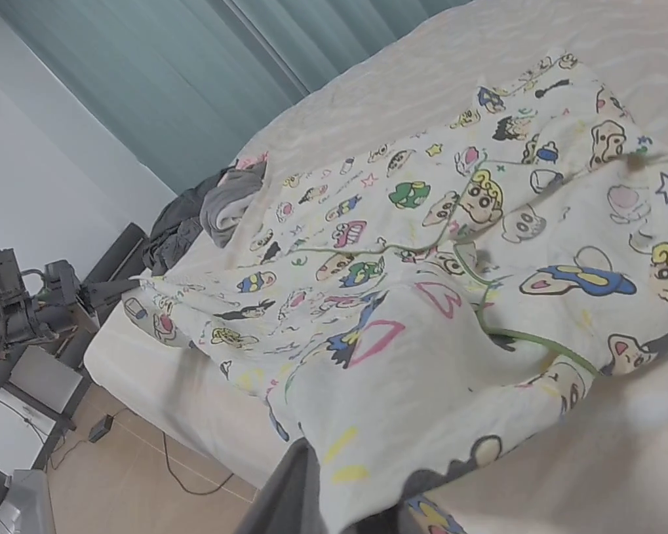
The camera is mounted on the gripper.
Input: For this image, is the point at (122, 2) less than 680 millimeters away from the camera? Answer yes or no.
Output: No
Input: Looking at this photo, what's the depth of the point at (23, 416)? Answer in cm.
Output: Around 176.6 centimeters
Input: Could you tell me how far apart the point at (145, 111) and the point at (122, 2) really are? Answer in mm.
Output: Around 775 millimeters
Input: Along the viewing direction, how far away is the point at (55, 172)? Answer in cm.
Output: Around 205.5 centimeters
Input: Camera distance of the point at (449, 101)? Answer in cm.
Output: Around 50.1 centimeters
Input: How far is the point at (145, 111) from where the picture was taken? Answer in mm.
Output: Around 2091 millimeters
